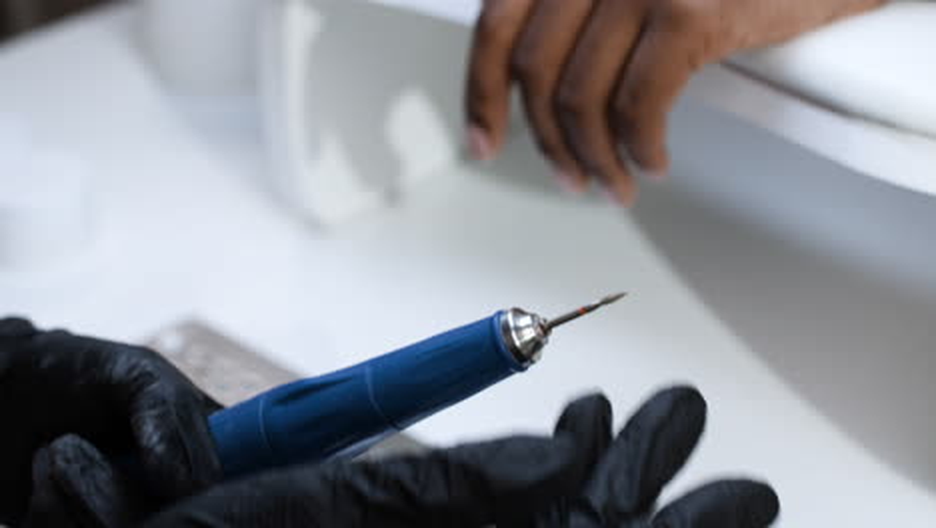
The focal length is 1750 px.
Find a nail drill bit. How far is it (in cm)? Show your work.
Position in the image: (583, 311)
Edges: (547, 327), (627, 295)
Apparent size = √((627 − 547)² + (327 − 295)²) = 86 px
Physical size ≈ 3.1 cm
Distance from the camera = focal length × physical size ÷ apparent size = 1750 × 3.1 ÷ 86 = 63.1 cm
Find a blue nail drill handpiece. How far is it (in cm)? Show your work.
Position in the image: (379, 395)
Edges: (219, 455), (623, 295)
Apparent size = √((623 − 219)² + (455 − 295)²) = 435 px
Physical size ≈ 15.9 cm
Distance from the camera = focal length × physical size ÷ apparent size = 1750 × 15.9 ÷ 435 = 64.0 cm
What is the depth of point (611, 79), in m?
0.846
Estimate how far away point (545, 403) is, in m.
0.897
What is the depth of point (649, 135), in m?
0.848
